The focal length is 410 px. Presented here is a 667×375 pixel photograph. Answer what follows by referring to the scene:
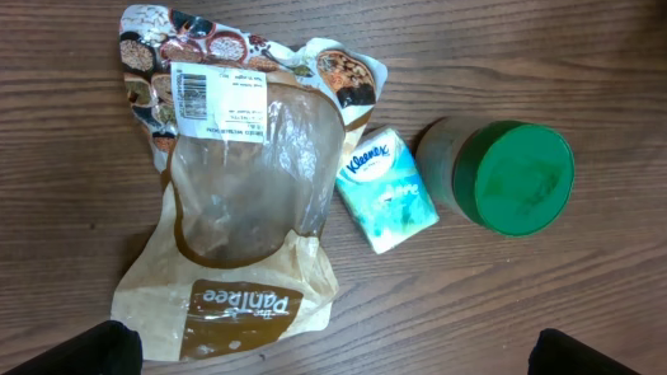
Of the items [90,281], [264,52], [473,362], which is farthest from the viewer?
[473,362]

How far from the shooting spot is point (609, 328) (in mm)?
390

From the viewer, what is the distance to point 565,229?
0.353 meters

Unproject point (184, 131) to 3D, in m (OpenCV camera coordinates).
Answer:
(-0.081, -0.030, 0.225)

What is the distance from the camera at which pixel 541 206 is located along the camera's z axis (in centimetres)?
24.2

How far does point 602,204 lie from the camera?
0.356 metres

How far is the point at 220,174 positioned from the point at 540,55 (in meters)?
0.251

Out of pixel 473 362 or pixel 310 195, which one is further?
pixel 473 362

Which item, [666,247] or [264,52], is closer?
[264,52]

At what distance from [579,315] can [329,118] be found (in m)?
0.311

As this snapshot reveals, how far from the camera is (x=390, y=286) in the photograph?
0.326 metres

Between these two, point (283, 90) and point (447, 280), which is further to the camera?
point (447, 280)

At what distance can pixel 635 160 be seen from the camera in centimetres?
35.4

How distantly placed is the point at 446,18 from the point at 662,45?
0.194m

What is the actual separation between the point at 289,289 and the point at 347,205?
0.069 metres

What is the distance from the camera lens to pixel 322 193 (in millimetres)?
253

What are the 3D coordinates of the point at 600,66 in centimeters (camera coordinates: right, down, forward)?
(21.1, -9.5, 32.7)

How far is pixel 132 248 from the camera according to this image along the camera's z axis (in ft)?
0.902

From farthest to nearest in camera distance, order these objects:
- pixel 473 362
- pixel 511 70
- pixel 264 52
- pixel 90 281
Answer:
pixel 473 362 > pixel 511 70 > pixel 90 281 > pixel 264 52

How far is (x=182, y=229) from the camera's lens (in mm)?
259

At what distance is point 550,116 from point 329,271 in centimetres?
21.2

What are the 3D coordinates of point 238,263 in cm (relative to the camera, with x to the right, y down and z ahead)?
(-5.7, 4.6, 24.7)

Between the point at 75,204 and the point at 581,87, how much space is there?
1.239 feet
